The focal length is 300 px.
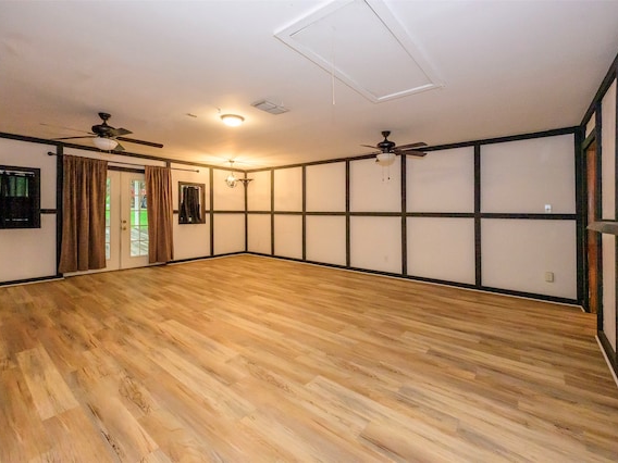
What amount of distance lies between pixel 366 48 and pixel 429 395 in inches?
103

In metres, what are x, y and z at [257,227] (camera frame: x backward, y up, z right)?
(-8.82, 0.11, -1.53)

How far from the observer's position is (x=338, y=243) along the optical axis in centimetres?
712

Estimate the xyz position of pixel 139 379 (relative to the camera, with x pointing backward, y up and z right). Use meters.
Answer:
(-2.29, -1.14, -1.31)

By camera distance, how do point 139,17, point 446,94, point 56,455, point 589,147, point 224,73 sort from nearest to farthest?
point 56,455 < point 139,17 < point 224,73 < point 446,94 < point 589,147

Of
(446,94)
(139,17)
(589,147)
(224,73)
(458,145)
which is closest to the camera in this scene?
(139,17)

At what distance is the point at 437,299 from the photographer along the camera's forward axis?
15.2ft

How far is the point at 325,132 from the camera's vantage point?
4.76 metres

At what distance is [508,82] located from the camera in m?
2.95

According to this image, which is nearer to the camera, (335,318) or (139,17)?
(139,17)

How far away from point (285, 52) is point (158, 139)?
383 centimetres

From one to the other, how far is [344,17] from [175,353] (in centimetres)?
298

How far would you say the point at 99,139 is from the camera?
3794mm

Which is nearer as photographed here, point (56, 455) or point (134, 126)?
point (56, 455)

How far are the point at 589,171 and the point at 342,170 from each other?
4.19 meters

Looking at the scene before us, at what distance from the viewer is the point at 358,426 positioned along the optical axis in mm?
1854

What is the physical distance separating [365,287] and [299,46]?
13.1 feet

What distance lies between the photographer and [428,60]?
8.26ft

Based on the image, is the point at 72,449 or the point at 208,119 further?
the point at 208,119

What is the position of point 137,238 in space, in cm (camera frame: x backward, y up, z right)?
(-668, -16, -386)

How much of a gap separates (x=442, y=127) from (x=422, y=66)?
6.94 ft

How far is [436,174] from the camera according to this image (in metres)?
5.66

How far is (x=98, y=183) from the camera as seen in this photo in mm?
5866
